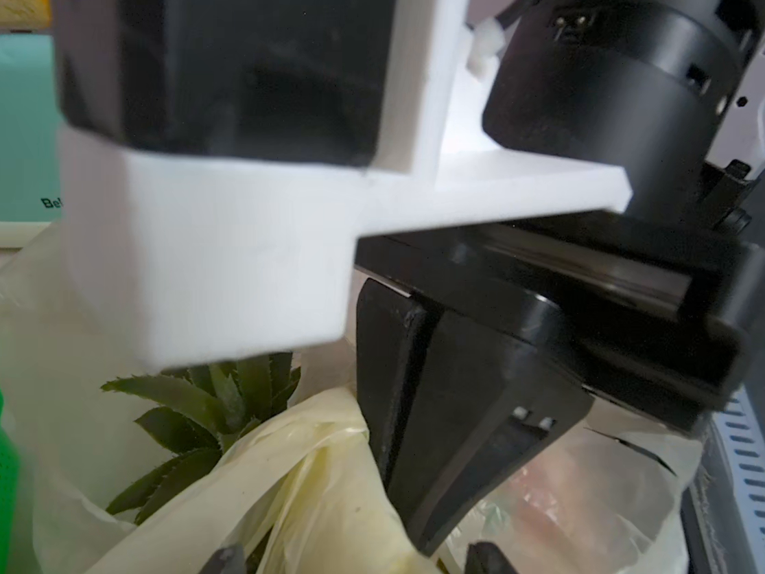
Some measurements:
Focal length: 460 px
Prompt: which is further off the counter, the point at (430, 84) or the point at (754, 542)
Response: The point at (430, 84).

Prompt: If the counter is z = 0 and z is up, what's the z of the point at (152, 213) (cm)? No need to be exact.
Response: 32cm.

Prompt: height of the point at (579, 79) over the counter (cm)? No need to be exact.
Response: 30cm.

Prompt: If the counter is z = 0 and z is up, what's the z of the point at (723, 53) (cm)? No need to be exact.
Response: 31cm.

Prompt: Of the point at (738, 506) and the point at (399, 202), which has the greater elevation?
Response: The point at (399, 202).

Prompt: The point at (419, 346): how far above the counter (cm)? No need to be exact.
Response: 26cm.

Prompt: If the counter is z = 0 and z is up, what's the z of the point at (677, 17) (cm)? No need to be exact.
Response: 31cm.

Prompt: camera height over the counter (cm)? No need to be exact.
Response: 35cm.

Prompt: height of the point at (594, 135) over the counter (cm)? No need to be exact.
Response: 30cm.

